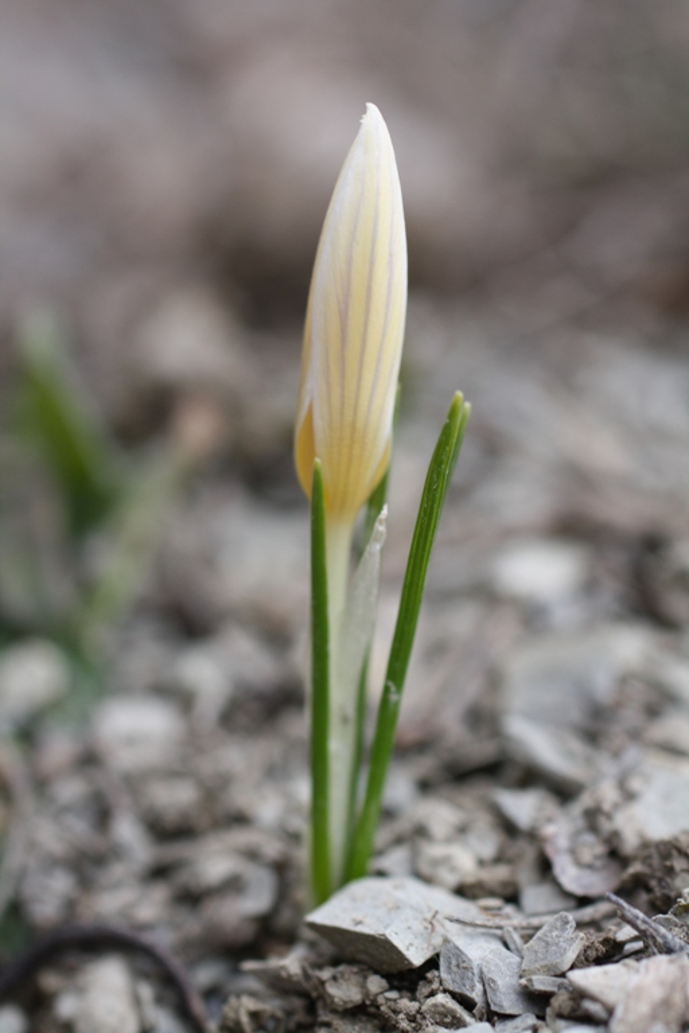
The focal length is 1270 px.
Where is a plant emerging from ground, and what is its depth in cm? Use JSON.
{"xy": [354, 486], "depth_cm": 11.3}
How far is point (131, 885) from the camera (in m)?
0.136
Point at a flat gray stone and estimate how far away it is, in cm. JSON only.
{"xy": [389, 922], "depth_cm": 10.8}
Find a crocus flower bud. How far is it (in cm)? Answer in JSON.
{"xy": [355, 326], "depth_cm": 10.6}
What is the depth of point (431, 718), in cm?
15.1
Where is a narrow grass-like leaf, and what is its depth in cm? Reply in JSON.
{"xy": [408, 630], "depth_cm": 11.0}
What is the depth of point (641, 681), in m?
0.144
